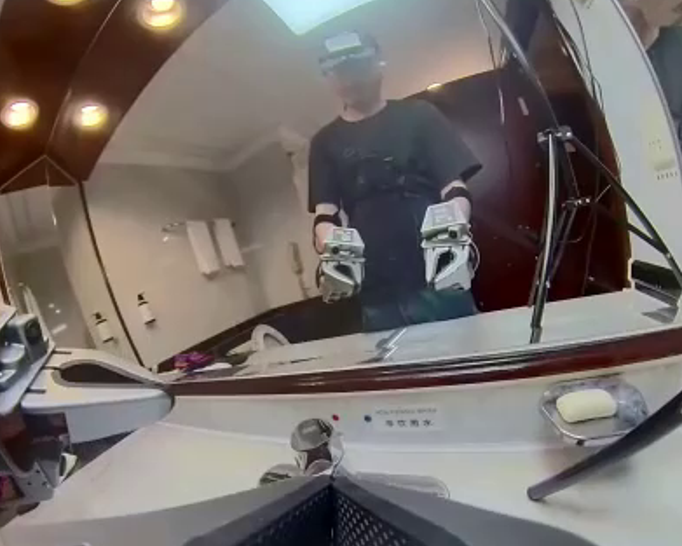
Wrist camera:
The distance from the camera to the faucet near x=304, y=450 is 23.1 cm.
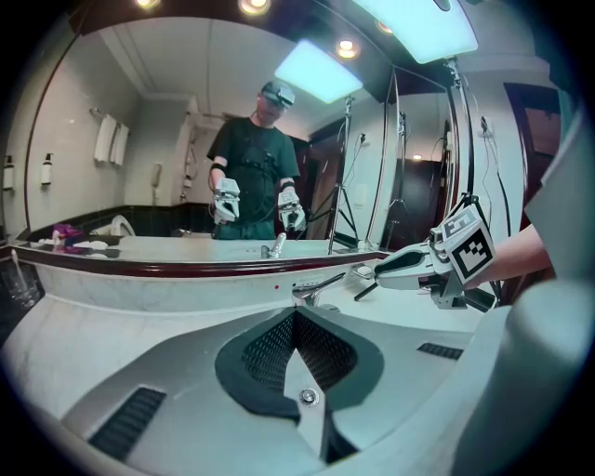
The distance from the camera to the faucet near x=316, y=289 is 27.2 cm.
